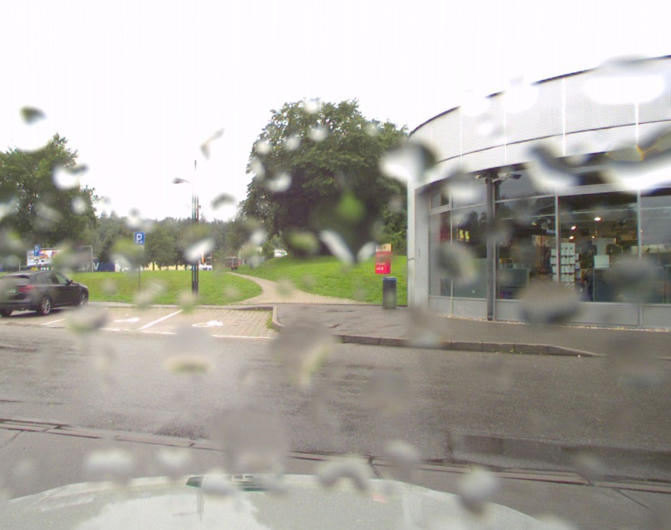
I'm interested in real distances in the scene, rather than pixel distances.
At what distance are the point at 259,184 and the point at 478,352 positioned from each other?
35.5 meters

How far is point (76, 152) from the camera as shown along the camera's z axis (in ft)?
167

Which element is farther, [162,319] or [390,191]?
[390,191]

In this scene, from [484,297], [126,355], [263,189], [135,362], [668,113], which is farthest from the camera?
[263,189]

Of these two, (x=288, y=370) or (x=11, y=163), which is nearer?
(x=288, y=370)

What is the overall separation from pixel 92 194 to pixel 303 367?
49549 mm

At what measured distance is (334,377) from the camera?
25.2 ft

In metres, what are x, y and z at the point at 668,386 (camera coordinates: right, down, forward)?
(3.96, 1.48, 7.84)

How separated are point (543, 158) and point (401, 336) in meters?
5.50

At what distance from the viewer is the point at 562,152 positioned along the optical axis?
44.2 ft

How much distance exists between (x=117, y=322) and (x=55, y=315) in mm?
4576

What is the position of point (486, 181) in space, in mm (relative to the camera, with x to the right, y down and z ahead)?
(3554, -2031, 14898)

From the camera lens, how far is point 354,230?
42974mm

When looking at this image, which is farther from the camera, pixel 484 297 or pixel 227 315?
pixel 227 315

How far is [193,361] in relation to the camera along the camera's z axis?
8.99m

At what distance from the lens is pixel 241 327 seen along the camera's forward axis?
14.4 metres

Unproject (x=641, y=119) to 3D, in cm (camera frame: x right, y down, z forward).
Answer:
(597, -291, 1278)

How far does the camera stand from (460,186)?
17.3m

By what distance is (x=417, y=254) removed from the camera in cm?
1765

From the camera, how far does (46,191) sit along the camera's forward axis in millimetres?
46553

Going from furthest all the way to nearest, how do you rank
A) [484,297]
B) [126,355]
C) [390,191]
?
[390,191] > [484,297] > [126,355]

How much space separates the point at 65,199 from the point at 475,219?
128ft

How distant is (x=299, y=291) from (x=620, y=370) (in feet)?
56.7
